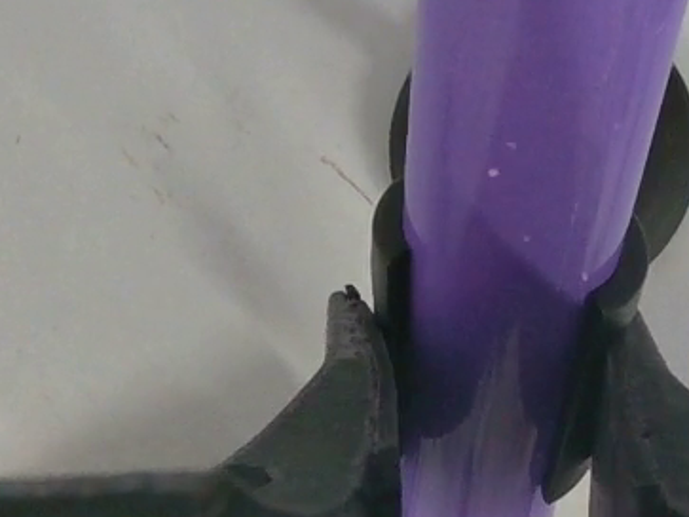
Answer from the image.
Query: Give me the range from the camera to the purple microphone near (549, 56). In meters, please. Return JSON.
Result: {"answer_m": 0.090}
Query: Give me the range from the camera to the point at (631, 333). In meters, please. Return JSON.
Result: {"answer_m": 0.116}
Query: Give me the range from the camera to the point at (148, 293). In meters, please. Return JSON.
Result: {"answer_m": 0.332}
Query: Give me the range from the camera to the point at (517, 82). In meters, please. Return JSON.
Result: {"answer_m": 0.093}
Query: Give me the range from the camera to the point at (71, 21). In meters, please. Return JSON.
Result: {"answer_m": 0.334}
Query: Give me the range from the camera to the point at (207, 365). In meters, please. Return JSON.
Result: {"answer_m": 0.329}
